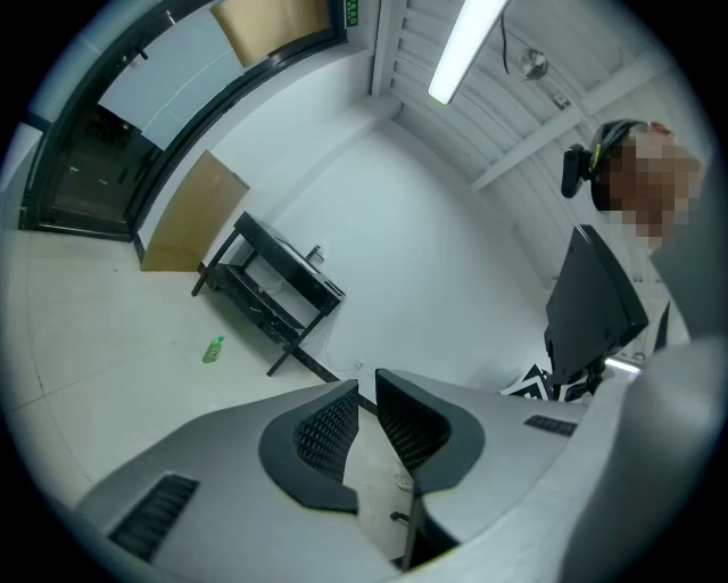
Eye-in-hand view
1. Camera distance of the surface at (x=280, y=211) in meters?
I'd say 1.5 meters.
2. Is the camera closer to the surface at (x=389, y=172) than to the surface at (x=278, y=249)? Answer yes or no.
No.
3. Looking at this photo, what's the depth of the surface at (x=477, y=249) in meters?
It's about 1.7 meters away.
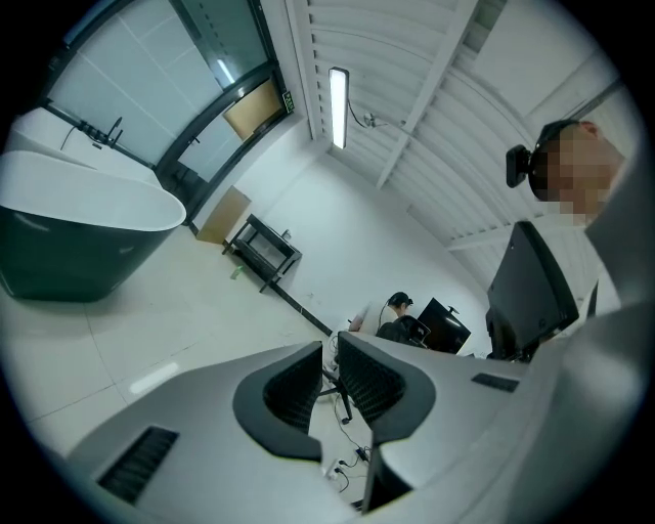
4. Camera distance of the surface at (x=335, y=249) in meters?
I'd say 2.7 meters.
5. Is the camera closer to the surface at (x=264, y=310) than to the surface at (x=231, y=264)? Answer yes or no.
Yes.
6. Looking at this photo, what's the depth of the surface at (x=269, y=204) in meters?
It's about 2.6 meters away.
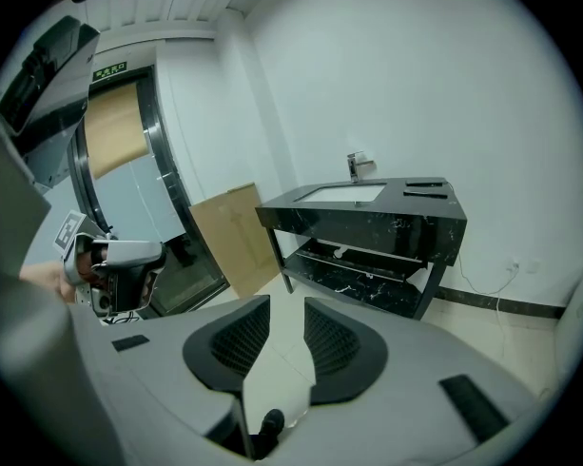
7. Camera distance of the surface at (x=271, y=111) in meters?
I'd say 0.9 meters.
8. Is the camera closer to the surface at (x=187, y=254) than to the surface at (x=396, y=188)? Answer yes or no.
No.
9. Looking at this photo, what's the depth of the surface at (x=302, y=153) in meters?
It's about 1.0 meters away.
